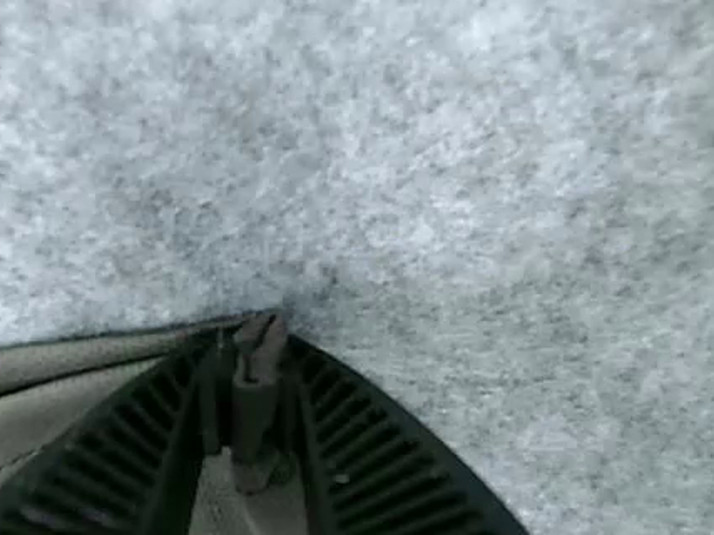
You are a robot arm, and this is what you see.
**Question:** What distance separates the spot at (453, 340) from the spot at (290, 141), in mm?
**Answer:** ~42mm

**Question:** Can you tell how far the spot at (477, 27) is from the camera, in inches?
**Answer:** ~3.7in

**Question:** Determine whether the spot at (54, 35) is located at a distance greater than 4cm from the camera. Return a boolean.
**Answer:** True

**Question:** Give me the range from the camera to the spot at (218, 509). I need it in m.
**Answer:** ~0.133m

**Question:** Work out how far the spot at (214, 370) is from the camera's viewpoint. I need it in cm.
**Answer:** ~11.2cm

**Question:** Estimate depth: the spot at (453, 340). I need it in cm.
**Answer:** ~12.1cm

